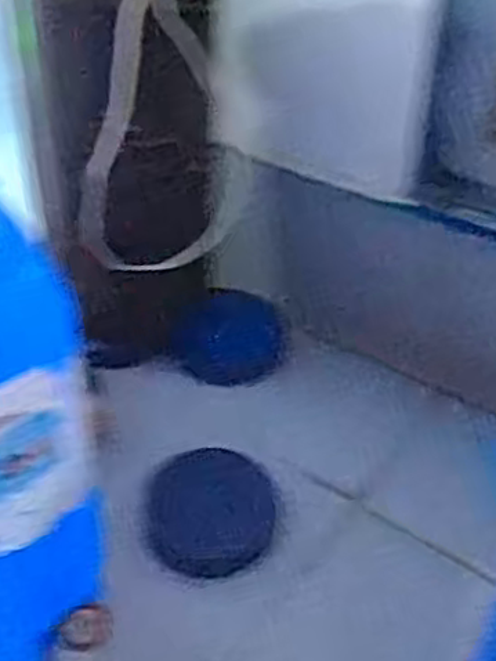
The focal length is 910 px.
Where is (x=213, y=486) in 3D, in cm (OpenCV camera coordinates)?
(-3.2, 13.9, 81.8)

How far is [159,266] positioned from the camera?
87.1cm

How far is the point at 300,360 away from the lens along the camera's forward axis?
3.289 feet

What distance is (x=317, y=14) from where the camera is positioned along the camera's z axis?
822mm

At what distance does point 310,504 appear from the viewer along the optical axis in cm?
83.7

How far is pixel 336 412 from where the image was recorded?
99.5 centimetres

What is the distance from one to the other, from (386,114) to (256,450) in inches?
14.94

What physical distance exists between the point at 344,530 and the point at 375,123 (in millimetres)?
368

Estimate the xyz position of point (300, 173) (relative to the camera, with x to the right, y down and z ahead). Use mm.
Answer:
(52, -158, 923)

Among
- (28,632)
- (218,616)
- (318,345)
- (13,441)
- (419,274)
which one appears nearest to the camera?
(13,441)

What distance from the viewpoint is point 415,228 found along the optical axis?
2.901 feet

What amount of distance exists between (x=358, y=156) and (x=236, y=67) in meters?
0.15

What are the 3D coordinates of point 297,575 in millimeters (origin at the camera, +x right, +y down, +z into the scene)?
(41, 207, 779)

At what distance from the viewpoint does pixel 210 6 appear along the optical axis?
34.17 inches

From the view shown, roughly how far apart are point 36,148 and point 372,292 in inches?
14.95

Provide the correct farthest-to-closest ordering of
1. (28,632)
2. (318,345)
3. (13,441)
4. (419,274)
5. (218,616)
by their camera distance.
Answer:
(318,345) > (419,274) > (218,616) > (28,632) > (13,441)

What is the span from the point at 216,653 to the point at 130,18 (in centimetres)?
51.1

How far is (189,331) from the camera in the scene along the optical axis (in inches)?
38.79

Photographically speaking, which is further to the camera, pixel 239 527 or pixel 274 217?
pixel 274 217

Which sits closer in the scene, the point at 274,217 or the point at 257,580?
the point at 257,580

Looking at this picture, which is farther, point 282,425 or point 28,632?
point 282,425

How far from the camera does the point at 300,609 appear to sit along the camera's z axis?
2.481 feet

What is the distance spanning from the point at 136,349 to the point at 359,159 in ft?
1.00
